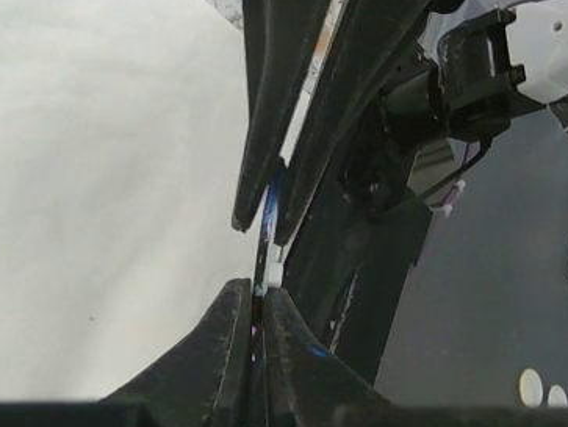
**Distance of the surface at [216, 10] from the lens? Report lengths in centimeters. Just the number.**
47.2

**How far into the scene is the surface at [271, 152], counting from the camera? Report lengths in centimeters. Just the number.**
13.4

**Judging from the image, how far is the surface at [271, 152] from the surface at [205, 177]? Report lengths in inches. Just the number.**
12.1

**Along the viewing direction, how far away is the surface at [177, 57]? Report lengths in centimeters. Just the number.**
44.0

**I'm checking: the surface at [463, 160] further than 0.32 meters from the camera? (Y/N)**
Y.

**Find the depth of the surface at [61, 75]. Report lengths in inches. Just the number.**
15.1

